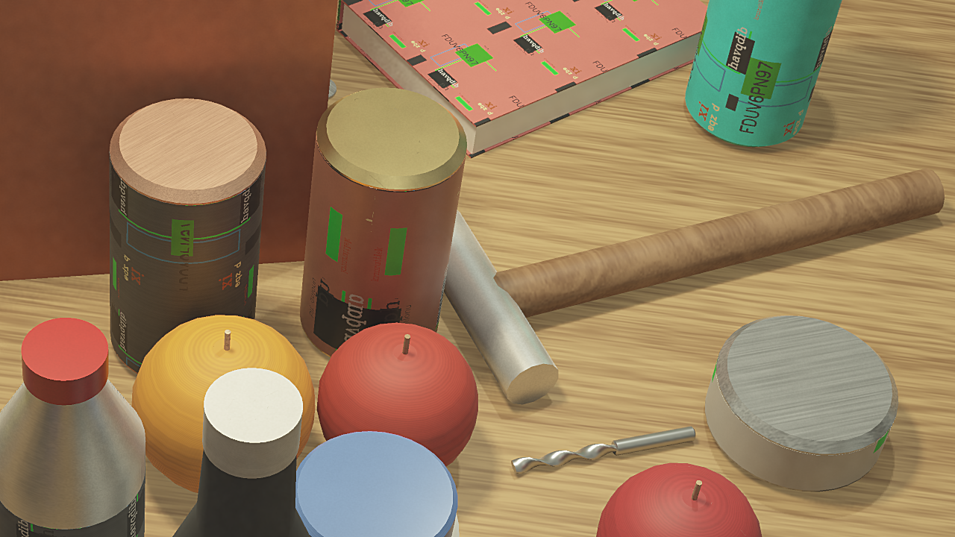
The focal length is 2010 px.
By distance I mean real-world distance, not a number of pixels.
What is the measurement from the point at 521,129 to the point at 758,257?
147 mm

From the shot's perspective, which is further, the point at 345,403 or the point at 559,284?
the point at 559,284

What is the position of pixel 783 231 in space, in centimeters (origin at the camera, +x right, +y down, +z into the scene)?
(15.4, -1.9, 101.1)

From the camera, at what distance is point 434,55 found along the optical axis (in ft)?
3.519

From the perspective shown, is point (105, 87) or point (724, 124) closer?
point (105, 87)

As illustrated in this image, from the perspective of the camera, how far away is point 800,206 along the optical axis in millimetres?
1020

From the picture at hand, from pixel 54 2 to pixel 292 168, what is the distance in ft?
0.485

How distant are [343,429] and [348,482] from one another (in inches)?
4.70

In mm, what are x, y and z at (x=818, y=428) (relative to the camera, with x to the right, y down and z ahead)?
(153, 72, 901)

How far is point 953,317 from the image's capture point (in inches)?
39.91

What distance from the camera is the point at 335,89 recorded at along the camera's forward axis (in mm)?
1075

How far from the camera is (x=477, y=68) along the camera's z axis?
3.508ft

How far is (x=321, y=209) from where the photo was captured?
34.77 inches

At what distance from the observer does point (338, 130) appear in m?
0.871

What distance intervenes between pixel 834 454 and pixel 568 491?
12.0cm

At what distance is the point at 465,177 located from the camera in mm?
1042

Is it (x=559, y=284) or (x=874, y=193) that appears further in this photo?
(x=874, y=193)
